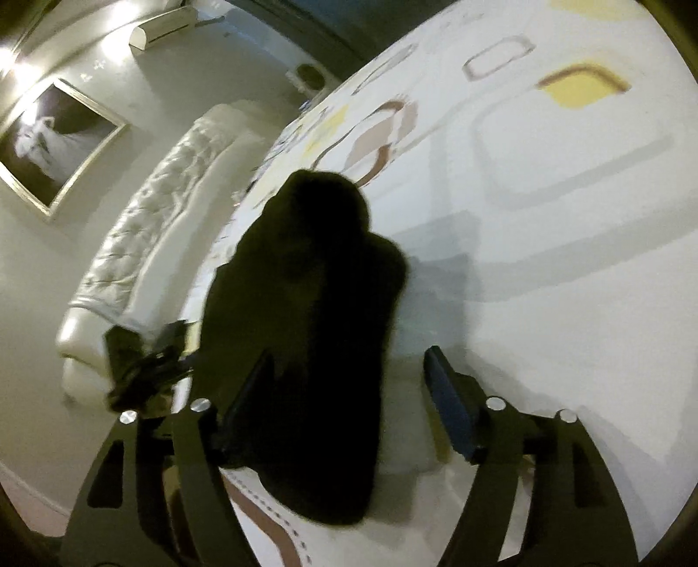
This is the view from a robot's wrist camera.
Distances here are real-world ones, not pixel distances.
line length pixel <159, 117> to pixel <389, 74> = 69.0 inches
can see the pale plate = NO
tufted white headboard pixel = <148, 227>
